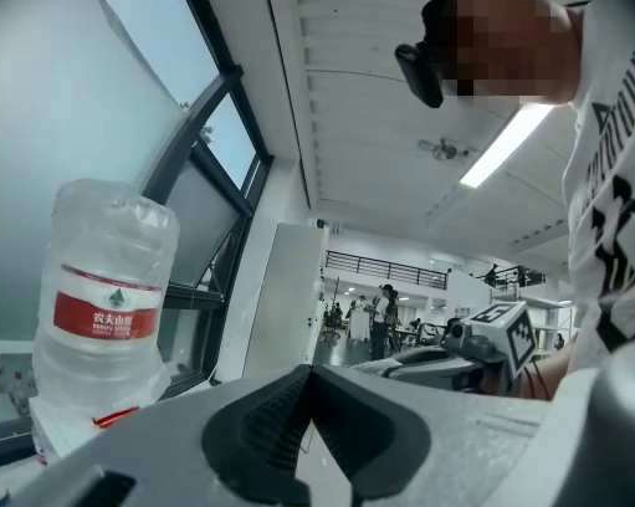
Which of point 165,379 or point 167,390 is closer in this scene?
point 165,379

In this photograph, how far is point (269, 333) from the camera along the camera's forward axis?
136.8cm

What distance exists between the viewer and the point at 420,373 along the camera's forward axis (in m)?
0.148

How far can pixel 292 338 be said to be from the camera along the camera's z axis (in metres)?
1.356

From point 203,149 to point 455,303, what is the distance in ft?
24.543

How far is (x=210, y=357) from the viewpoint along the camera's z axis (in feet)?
4.304

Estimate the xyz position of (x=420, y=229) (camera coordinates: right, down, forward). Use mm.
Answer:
(1712, -427, 2941)

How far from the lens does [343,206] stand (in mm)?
3027

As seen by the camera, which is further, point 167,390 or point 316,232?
point 316,232

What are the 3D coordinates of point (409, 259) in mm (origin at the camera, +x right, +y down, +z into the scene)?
(3019, 143, 5868)

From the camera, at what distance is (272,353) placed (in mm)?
1319

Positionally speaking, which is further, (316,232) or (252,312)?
(316,232)

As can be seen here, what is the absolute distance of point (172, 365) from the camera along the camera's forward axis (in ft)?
3.704

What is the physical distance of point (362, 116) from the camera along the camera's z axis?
5.039ft

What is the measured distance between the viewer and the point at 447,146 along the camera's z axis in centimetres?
123.3

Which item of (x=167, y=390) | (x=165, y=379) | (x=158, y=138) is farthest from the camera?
(x=167, y=390)

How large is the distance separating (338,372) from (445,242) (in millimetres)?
3592

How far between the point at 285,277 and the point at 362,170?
1642 millimetres

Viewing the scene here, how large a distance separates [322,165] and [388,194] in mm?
989

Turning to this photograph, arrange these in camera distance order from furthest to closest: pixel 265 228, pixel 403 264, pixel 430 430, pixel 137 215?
pixel 403 264 → pixel 265 228 → pixel 137 215 → pixel 430 430

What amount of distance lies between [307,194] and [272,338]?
1993 mm

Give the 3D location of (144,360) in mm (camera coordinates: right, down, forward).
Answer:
(-337, 202, 247)

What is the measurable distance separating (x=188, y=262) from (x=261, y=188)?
988mm
